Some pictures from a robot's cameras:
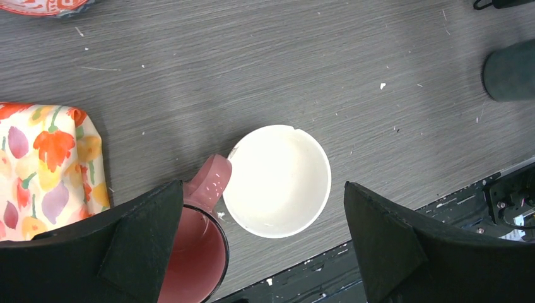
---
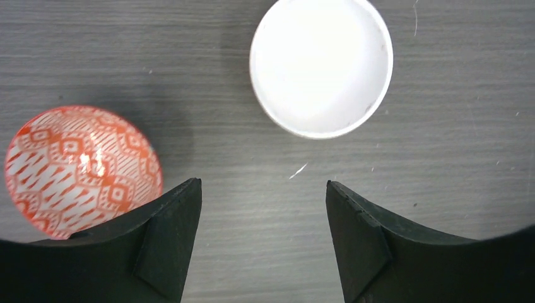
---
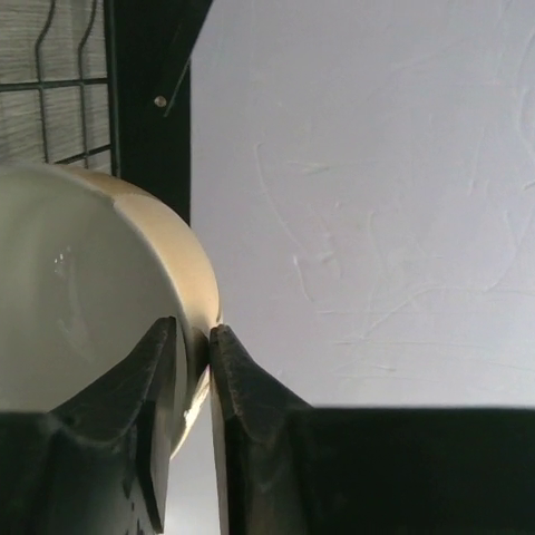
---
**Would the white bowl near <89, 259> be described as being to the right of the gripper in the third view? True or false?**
false

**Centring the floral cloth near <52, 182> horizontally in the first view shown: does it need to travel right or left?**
right

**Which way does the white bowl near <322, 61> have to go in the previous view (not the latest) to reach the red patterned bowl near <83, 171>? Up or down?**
down

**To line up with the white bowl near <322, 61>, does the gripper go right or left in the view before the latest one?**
right

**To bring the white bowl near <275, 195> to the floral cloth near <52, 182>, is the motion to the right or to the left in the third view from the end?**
left

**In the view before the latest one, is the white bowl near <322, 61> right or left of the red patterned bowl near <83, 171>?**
right

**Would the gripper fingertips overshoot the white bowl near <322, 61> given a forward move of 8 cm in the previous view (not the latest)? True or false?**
false

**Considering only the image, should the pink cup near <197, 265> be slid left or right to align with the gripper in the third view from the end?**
right

